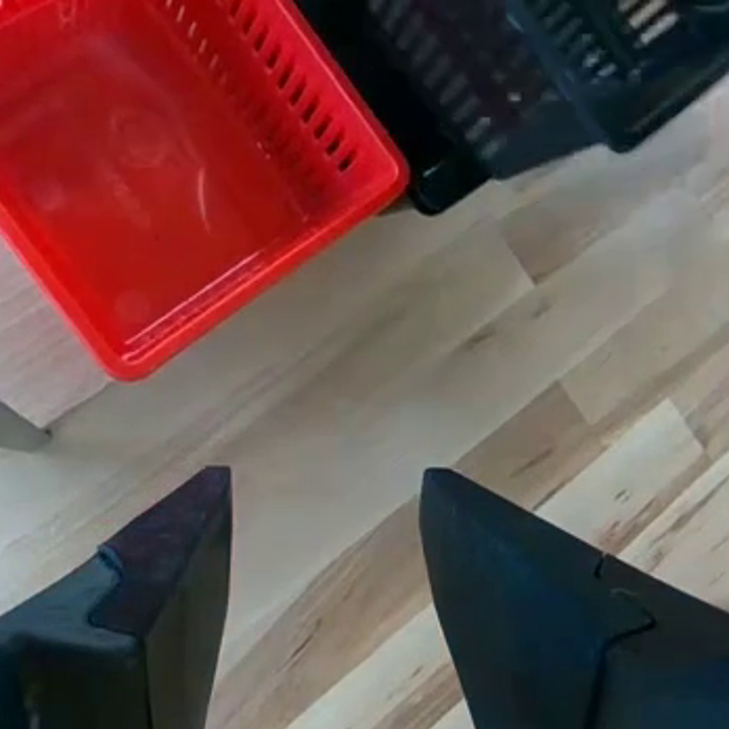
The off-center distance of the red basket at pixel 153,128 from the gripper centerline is 6 cm left.
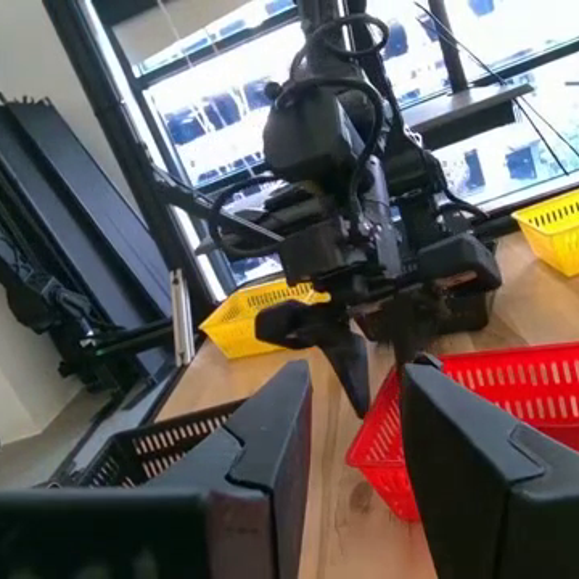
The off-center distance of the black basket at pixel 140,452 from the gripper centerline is 16 cm left.
